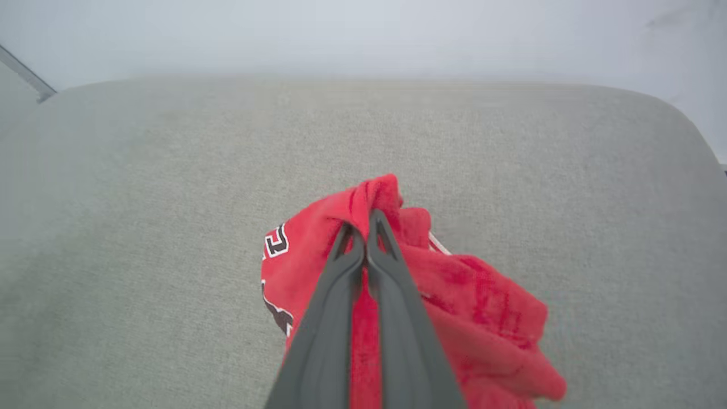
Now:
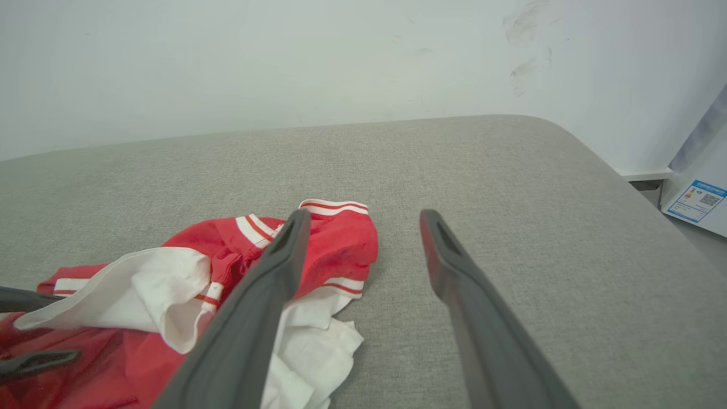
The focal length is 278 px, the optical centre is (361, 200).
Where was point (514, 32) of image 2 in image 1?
out of view
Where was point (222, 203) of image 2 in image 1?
[274, 192]
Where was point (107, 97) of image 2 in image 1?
[157, 21]
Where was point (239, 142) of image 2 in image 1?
[292, 102]
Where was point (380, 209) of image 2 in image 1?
[438, 232]
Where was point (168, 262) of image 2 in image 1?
moved
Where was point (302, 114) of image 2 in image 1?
[363, 52]
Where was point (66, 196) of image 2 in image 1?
[130, 154]
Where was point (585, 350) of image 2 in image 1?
out of view
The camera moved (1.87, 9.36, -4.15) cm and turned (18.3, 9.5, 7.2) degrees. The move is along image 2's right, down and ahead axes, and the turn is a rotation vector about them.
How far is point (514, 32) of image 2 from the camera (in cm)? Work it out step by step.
In image 1: out of view, so can't triangulate
Estimated depth ≈ 51.1 cm
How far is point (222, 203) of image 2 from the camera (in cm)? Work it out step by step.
In image 1: (274, 192)
Lens distortion: small
Without the rotation = (274, 192) rotated by (-18.3, -9.5, -7.2) degrees = (219, 302)
Disparity in y = 302 - 203 = 99 px
Pixels from centre = 302 - 200 = 102 px
Depth = (focal length · move down - pixels from centre · move ahead) / disparity = (278 · 9.36 - 102 · (-4.15)) / 99 = (2602.08 - (-423.3)) / 99 = 3025.38 / 99 = 30.6 cm
